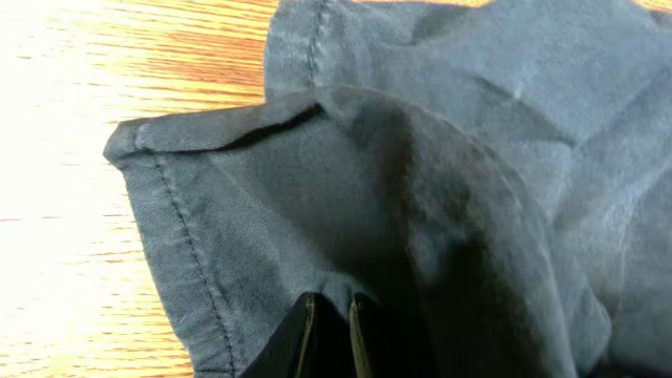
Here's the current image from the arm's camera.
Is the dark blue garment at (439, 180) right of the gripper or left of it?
right

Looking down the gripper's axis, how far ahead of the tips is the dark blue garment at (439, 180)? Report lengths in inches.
approx. 1.0 in

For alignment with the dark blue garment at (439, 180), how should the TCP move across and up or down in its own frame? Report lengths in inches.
1.3 in right, 1.1 in up

